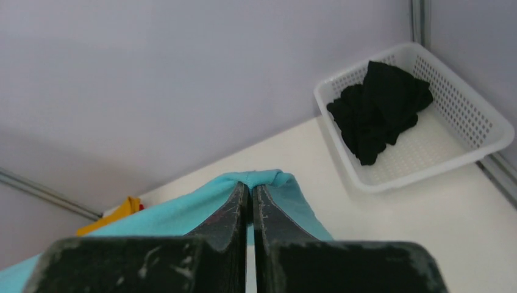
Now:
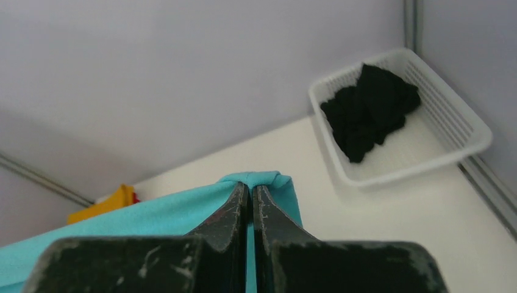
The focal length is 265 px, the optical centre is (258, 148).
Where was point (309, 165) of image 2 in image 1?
[318, 169]
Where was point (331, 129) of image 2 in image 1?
[339, 131]
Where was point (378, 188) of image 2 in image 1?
[392, 191]
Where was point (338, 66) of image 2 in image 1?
[343, 65]
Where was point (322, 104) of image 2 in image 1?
[328, 105]
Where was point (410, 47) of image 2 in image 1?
[418, 41]
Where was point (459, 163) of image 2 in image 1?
[478, 162]
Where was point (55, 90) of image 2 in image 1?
[54, 105]
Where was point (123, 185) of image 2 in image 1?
[129, 198]
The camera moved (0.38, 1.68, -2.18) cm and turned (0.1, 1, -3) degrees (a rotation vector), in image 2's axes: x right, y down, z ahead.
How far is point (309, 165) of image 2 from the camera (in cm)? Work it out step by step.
Same point in image 1: (318, 169)
Lens distortion: small
Without the rotation = (318, 169) rotated by (-0.1, -1, 3) degrees = (312, 172)
Parallax in y = 172 - 165 = 7 px, too small to triangulate
Estimated depth ≈ 68.6 cm
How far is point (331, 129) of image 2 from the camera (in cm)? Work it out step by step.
Same point in image 1: (339, 131)
Lens distortion: small
Without the rotation = (339, 131) rotated by (-0.1, -1, 3) degrees = (335, 136)
Parallax in y = 136 - 129 = 7 px, too small to triangulate
Estimated depth ≈ 62.0 cm
